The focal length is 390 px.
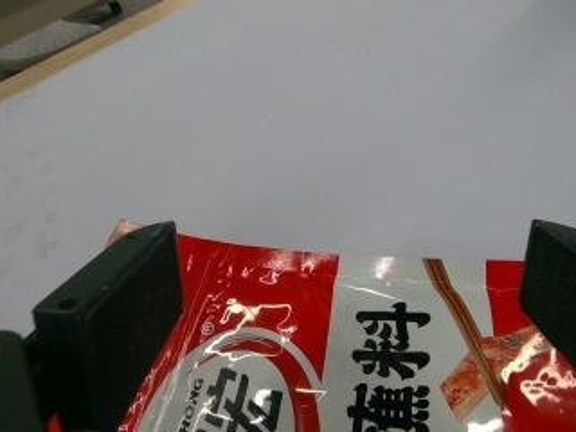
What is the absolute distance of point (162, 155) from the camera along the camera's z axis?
0.24m

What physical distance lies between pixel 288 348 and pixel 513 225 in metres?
0.11

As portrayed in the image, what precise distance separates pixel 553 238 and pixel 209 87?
24.6 cm

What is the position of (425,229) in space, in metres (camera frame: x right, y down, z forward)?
(0.062, 0.006, 0.172)

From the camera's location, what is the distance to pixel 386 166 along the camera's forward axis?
20.0cm

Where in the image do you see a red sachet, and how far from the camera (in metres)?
[359,351], 0.139 metres

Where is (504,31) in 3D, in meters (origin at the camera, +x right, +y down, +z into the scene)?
(0.144, -0.123, 0.250)

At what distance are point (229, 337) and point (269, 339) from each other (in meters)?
0.02

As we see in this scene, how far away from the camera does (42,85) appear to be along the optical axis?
1.064ft

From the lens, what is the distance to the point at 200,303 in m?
0.17

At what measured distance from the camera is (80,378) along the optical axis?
62 millimetres

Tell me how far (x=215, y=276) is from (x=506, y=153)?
6.01 inches

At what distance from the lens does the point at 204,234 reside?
0.645 feet

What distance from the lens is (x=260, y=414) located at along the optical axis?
13.7cm

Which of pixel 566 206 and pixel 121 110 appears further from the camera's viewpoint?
pixel 121 110

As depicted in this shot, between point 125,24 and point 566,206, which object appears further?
point 125,24

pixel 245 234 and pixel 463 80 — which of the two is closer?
pixel 245 234

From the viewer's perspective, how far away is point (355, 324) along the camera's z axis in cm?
14.6
